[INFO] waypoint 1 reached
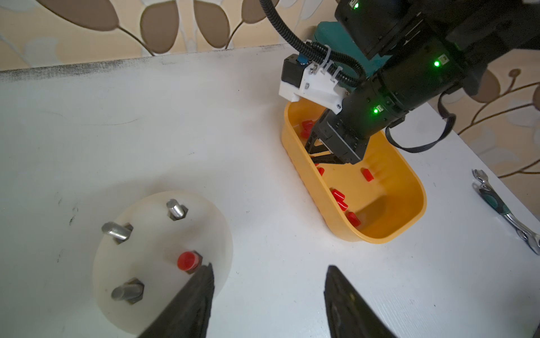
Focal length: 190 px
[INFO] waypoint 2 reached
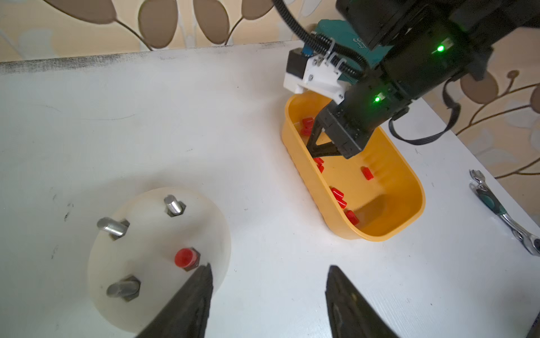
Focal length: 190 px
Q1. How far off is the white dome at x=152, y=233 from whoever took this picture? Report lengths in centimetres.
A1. Roughly 14.0 centimeters from the viewpoint.

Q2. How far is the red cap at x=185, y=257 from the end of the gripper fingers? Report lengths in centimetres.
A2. roughly 6.3 centimeters

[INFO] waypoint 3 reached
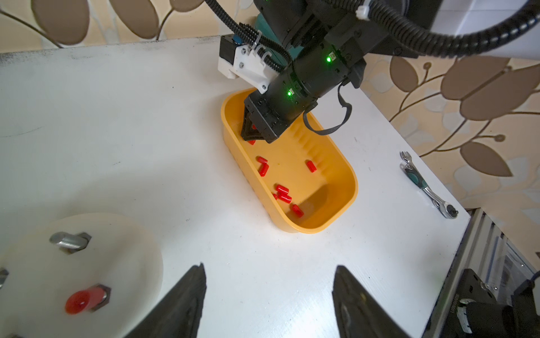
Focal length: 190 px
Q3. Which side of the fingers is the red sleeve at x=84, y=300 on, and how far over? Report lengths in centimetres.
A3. 11.2 centimeters left or so.

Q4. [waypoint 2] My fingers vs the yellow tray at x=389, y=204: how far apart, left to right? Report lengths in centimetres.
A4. Close to 20.9 centimeters right.

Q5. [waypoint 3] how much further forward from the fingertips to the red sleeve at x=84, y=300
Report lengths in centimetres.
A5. 0.6 centimeters more.

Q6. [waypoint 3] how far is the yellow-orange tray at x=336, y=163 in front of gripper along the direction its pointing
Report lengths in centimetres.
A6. Estimated 24.8 centimeters.

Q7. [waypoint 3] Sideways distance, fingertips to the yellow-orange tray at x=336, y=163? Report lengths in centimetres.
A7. My estimate is 12.2 centimeters right.

